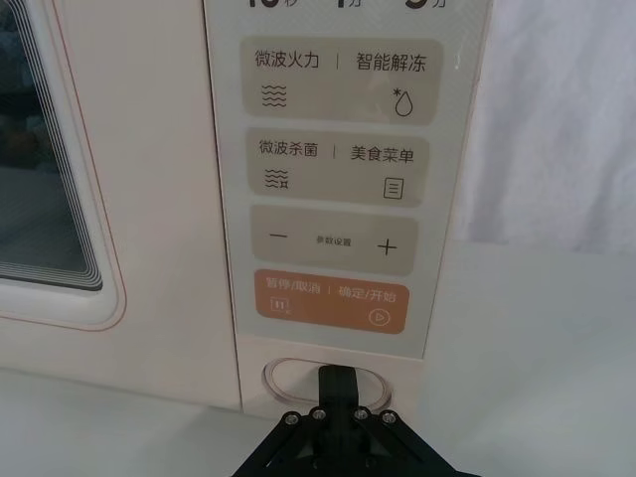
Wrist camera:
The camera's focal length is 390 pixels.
Input: From the camera, how far is the button @ column 339, row 240?
A: 5.4 inches B: 1.0 inches C: 3.0 inches D: 1.7 inches
Output: A
Input: Tell me how long the button @ column 339, row 240 is, end to end.
A: 3.8 inches B: 6.4 inches C: 2.3 inches D: 1.4 inches
Output: C
